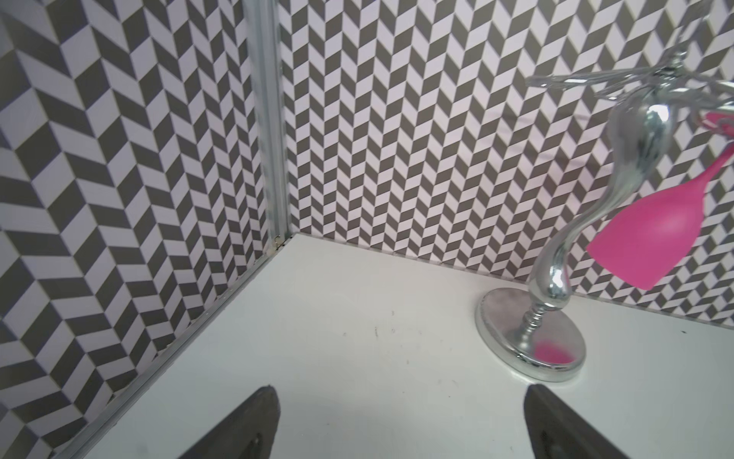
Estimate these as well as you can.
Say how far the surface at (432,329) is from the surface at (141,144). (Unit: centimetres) 39.7 cm
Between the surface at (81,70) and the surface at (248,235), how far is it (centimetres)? 28.1 cm
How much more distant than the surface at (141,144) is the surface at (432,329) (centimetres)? 11.4 cm
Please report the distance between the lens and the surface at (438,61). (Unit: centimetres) 37.4 cm
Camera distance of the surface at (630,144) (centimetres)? 24.6 cm
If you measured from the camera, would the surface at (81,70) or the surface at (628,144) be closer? The surface at (81,70)
